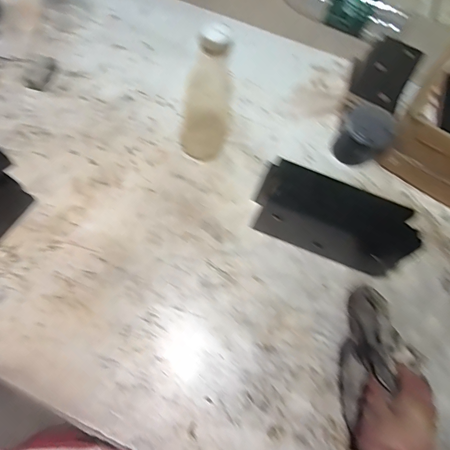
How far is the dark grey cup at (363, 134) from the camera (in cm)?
59.4
